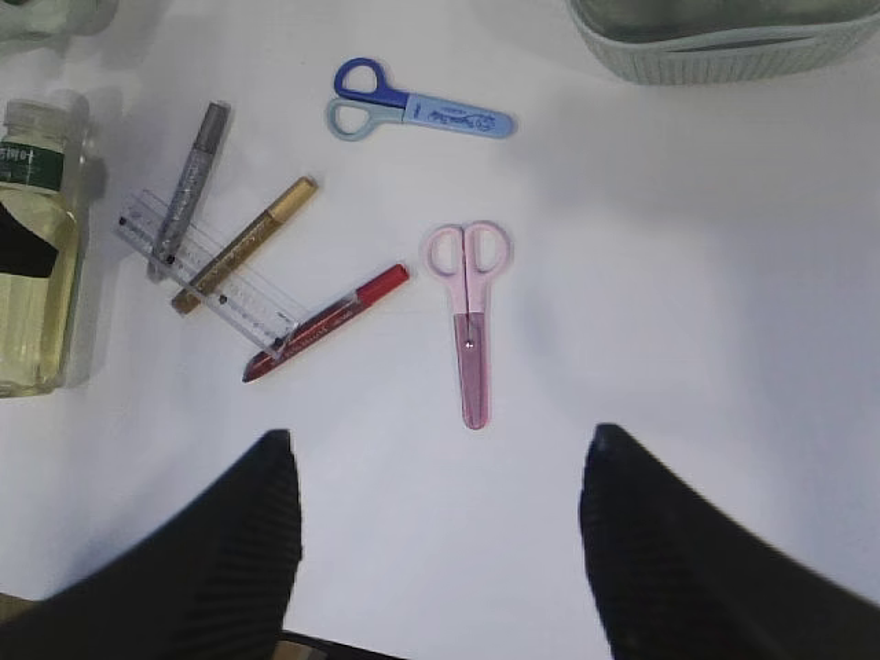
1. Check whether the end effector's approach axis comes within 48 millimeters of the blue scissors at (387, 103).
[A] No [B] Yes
[B]
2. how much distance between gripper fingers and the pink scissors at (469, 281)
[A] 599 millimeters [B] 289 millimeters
[B]
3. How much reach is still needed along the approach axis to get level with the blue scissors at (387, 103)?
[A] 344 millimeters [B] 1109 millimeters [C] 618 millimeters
[A]
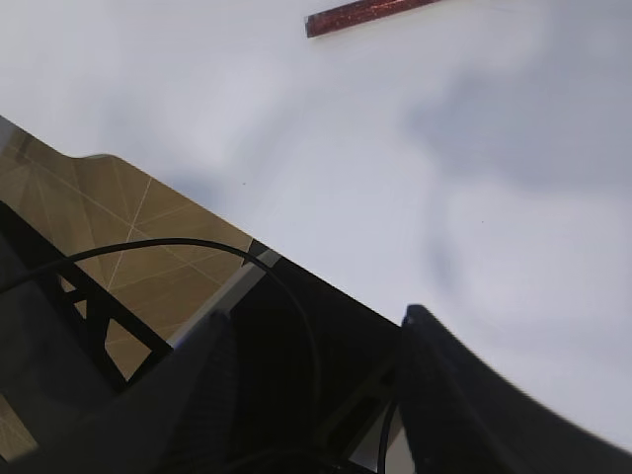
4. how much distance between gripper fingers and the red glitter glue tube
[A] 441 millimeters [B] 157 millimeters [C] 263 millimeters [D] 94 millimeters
[C]
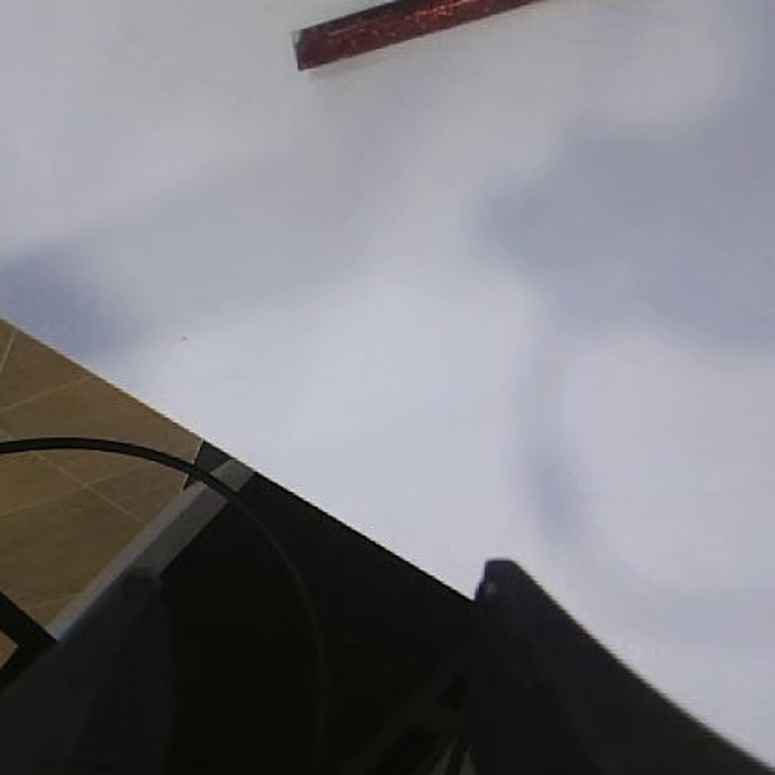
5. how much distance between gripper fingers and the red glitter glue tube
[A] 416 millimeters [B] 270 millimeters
[B]
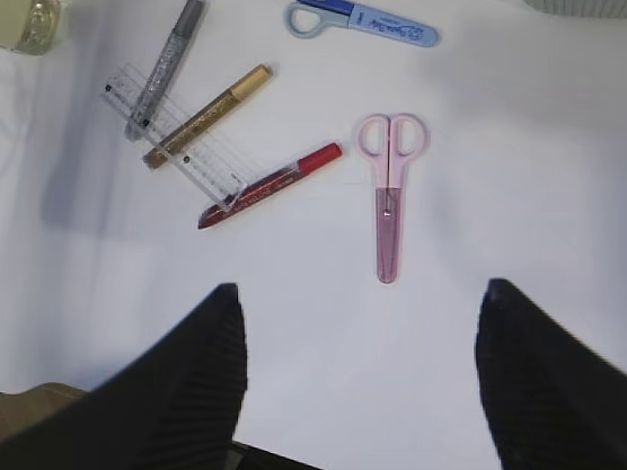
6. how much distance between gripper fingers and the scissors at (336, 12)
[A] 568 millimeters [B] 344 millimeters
[B]
